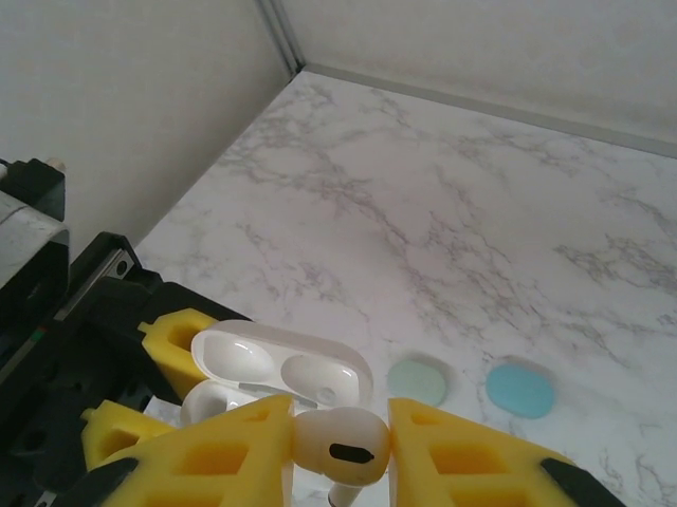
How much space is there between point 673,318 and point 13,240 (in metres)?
0.502

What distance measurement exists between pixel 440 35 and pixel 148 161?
507 mm

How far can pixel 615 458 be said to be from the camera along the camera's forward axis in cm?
35.6

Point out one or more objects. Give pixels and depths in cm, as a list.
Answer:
- white stemmed wireless earbud [339, 444]: 8.2 cm

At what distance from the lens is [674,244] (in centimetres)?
43.1

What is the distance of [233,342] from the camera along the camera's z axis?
134 millimetres

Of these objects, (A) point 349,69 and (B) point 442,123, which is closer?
(B) point 442,123

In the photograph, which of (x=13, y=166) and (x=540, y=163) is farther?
(x=540, y=163)

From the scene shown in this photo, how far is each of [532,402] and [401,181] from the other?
32.8 cm

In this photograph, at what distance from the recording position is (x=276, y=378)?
5.35 inches

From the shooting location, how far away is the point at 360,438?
3.22 inches

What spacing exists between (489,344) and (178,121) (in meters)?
0.616

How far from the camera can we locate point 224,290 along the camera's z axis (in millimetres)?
579

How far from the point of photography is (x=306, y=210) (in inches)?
24.01

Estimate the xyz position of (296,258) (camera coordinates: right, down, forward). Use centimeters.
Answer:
(-5.7, 0.2, 57.0)

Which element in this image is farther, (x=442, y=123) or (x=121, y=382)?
(x=442, y=123)

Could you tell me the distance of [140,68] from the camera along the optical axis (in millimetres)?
635

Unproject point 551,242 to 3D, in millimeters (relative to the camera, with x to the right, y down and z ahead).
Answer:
(242, -16, 472)
